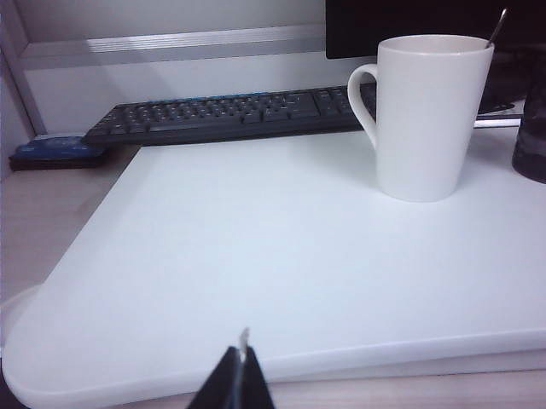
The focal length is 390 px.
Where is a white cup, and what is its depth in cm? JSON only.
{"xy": [426, 119], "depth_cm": 29.5}
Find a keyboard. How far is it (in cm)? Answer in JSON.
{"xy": [231, 115], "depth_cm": 49.8}
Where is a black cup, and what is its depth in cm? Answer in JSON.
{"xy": [531, 128], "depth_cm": 34.6}
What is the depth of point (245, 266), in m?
0.28
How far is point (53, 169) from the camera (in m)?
0.55
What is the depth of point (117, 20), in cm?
54.8
